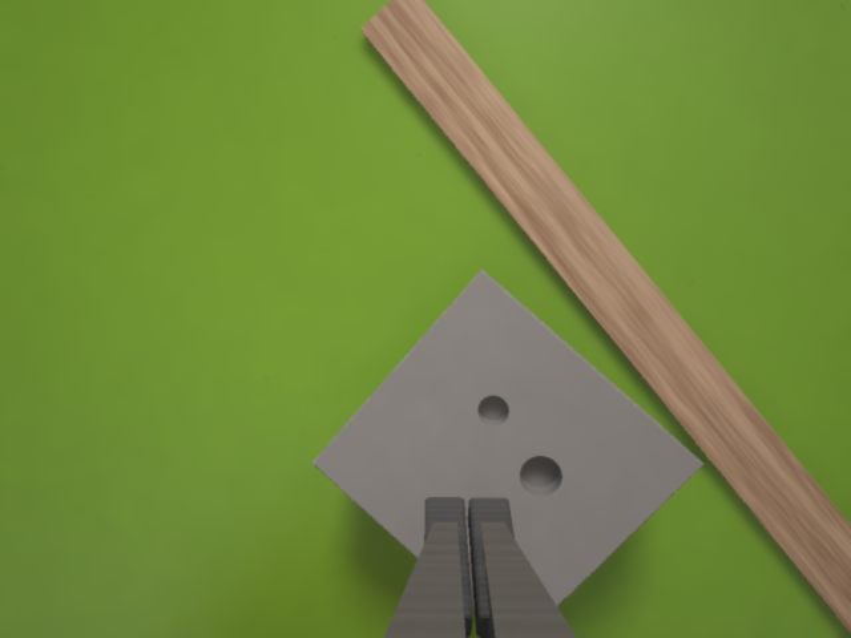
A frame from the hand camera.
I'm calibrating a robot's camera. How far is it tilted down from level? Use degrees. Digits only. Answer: 81
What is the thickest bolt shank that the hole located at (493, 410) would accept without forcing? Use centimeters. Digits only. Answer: 0.9
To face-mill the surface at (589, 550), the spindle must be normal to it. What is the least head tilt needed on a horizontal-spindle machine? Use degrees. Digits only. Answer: 90
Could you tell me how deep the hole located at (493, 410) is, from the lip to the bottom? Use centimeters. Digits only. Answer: 0.5
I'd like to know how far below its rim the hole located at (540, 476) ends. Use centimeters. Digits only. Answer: 0.6
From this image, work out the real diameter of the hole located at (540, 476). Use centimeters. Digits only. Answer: 1.2
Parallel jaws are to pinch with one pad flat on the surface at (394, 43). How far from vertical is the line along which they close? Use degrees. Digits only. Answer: 0
